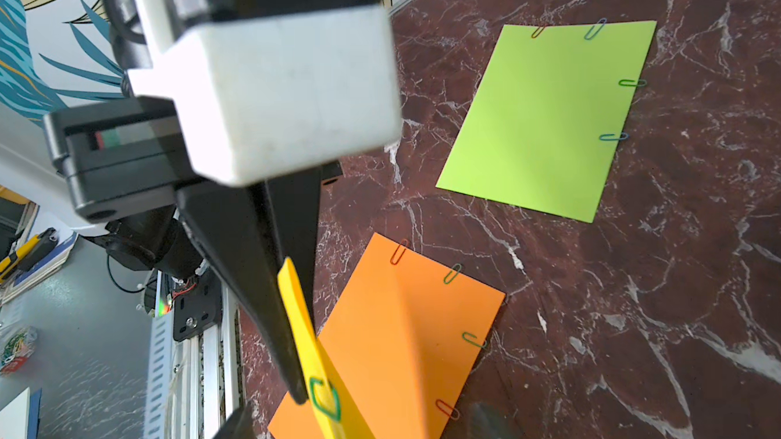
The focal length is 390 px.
**Question:** Which way in the image should the green paperclip be dragged so it ends up nearer the lime green document, left or right?
**Answer:** right

**Question:** Cropping away the half of the image with the lime green document, which half would be kept, left or right?
**Answer:** left

**Question:** First claim: the lime green document is nearer the camera than the green paperclip. Second claim: the green paperclip is nearer the camera than the lime green document. Which is false, the second claim or the first claim?
**Answer:** the first claim

